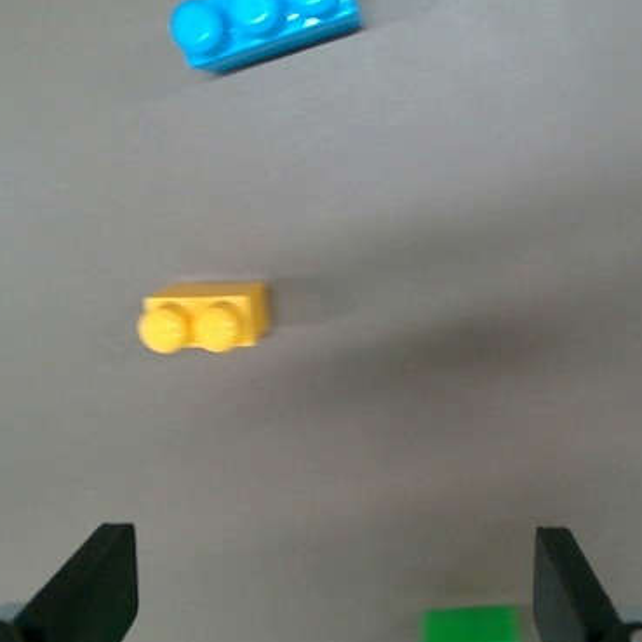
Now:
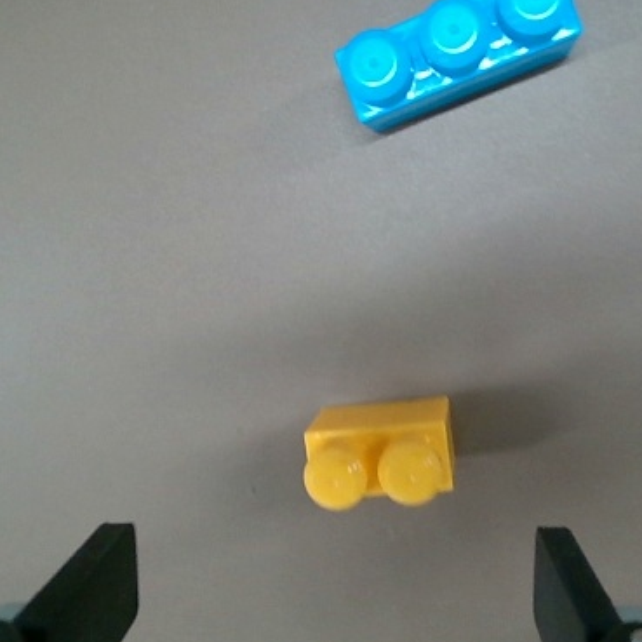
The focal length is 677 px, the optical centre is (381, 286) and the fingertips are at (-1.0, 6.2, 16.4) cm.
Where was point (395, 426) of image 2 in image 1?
[212, 298]
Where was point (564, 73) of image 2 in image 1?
[358, 39]
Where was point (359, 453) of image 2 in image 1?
[182, 315]
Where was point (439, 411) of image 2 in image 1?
[252, 290]
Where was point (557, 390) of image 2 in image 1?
[349, 283]
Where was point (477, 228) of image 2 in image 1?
[289, 154]
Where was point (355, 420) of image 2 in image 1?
[186, 292]
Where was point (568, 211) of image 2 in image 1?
[356, 146]
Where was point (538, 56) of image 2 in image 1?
[330, 26]
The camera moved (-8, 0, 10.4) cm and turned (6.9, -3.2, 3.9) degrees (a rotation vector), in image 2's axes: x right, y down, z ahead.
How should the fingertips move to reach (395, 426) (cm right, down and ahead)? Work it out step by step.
Match in image 1: (212, 298)
Lens distortion: small
Corrected for the turn = (212, 298) rotated by (-6.9, 3.2, -3.9) degrees = (254, 390)
Shift in x = 254 - 395 = -141 px
Pixels from centre = 254 - 381 = -127 px
Depth = (focal length · move right - pixels from centre · move ahead) / shift = (677 · (-8) - (-127) · 10.4) / (-141) = (-5416 - (-1320.8)) / (-141) = -4095.2 / (-141) = 29.0 cm
Right of the camera = (x - centre x) · depth / focal length = (395 - 381) · 29.0 / 677 = 0.6 cm
Down from the camera = (y - centre y) · depth / focal length = (426 - 286) · 29.0 / 677 = 6.0 cm
From the fingertips = (right, down, depth) - fingertips = (0.6, 6.0, 29.0) - (-1.0, 6.2, 16.4) = (1.6, -0.2, 12.6) cm
Between the fingers? no
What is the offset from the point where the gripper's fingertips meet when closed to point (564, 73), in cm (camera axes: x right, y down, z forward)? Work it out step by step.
Match in image 1: (358, 39)
Lens distortion: small
Corrected for the turn = (358, 39) rotated by (-6.9, 3.2, -3.9) degrees = (383, 129)
Shift in x = 383 - 564 = -181 px
Pixels from centre = 383 - 381 = 2 px
Depth = (focal length · move right - pixels from centre · move ahead) / shift = (677 · (-8) - 2 · 10.4) / (-181) = (-5416 - 20.8) / (-181) = -5436.8 / (-181) = 30.0 cm
Right of the camera = (x - centre x) · depth / focal length = (564 - 381) · 30.0 / 677 = 8.1 cm
Down from the camera = (y - centre y) · depth / focal length = (73 - 286) · 30.0 / 677 = -9.4 cm
From the fingertips = (right, down, depth) - fingertips = (8.1, -9.4, 30.0) - (-1.0, 6.2, 16.4) = (9.1, -15.6, 13.6) cm
Between the fingers? no
